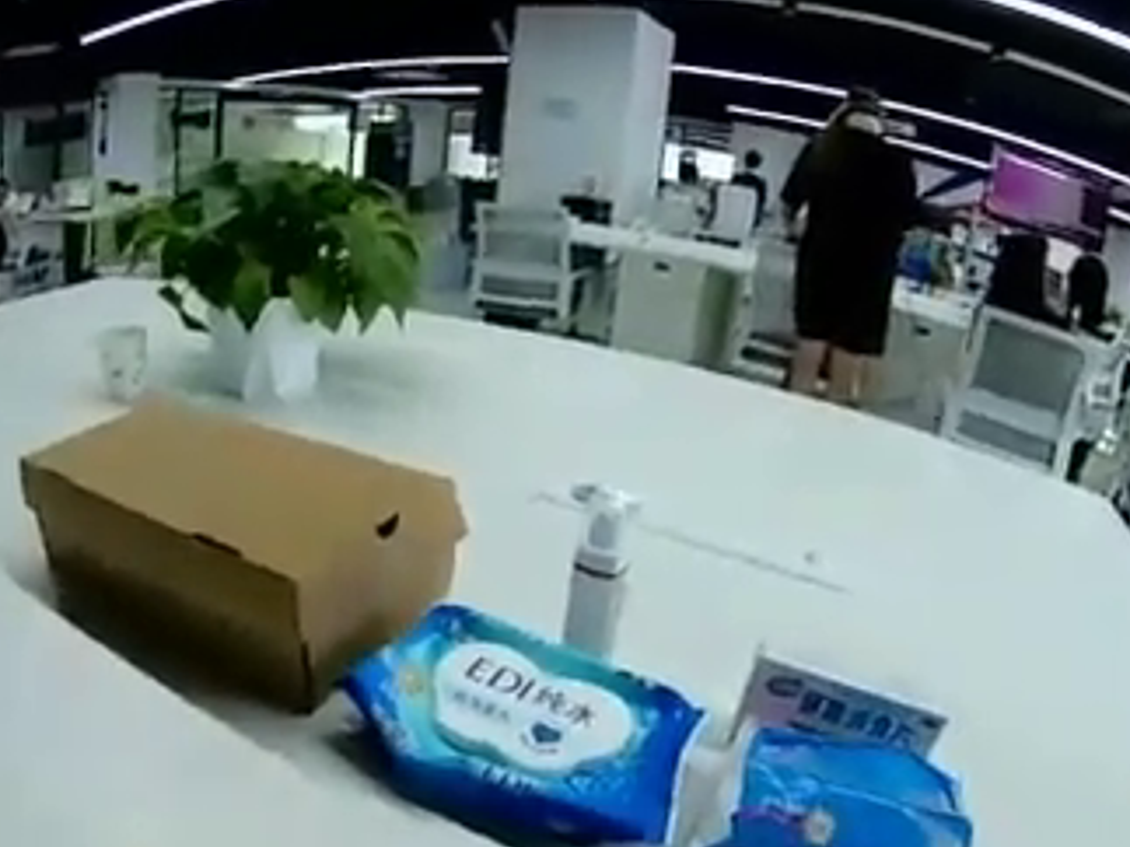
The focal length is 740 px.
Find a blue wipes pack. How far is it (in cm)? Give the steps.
Pixel: (509, 729)
Edges: (356, 672), (674, 791)
Size in the image = sqrt((674 - 356)^2 + (791 - 672)^2) = 340 px
Actual size: about 17.1 cm
Depth = focal length * actual size / size in the image = 740 * 17.1 / 340 = 37.2 cm
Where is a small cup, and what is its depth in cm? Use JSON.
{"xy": [120, 351], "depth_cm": 83.3}
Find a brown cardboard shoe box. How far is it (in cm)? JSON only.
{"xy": [267, 554], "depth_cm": 37.6}
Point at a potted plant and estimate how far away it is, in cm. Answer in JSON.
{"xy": [278, 250], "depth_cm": 76.6}
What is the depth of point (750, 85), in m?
5.376
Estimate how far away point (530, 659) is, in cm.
41.0
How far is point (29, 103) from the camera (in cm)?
448.4
